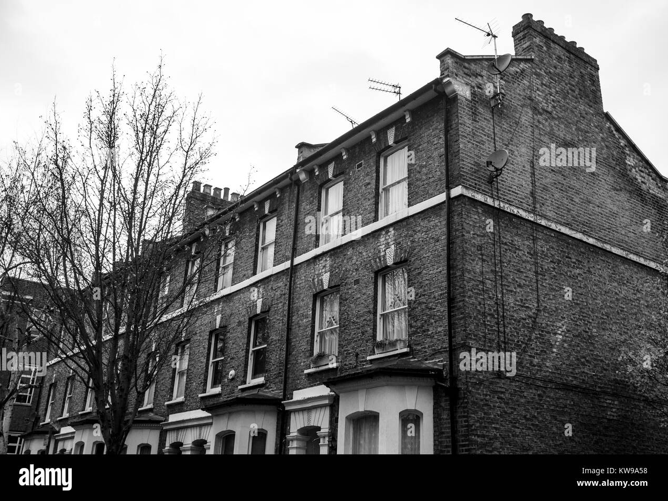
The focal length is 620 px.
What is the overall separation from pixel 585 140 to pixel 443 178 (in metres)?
5.52

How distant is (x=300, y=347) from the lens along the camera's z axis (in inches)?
643

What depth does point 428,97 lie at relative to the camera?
14.5 metres

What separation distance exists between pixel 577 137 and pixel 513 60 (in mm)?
2804

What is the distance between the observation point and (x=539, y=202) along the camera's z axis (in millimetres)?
14733

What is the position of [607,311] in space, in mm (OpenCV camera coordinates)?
(6630, 1468, 15056)

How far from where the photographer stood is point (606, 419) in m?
13.9

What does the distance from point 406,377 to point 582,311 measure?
200 inches

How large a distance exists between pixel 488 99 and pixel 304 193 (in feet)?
19.9

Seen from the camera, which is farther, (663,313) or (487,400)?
(663,313)

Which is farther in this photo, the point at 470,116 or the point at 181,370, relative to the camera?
the point at 181,370

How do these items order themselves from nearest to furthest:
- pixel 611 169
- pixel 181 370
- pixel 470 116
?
pixel 470 116 < pixel 611 169 < pixel 181 370

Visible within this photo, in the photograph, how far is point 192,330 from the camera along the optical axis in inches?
837

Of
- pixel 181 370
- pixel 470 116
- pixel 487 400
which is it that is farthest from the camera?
pixel 181 370

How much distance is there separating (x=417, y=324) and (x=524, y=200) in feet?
13.1

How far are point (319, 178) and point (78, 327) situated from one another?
7.89 metres

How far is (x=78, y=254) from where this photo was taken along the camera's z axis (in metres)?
13.0

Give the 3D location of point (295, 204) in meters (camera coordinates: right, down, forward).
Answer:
(-1.13, -1.37, 18.37)

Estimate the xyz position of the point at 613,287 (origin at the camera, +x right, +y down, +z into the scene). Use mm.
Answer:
(6942, 932, 15439)

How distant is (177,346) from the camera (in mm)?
21836

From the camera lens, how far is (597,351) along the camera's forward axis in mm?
14446

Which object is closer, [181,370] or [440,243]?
[440,243]

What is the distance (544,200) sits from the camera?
14.9 meters
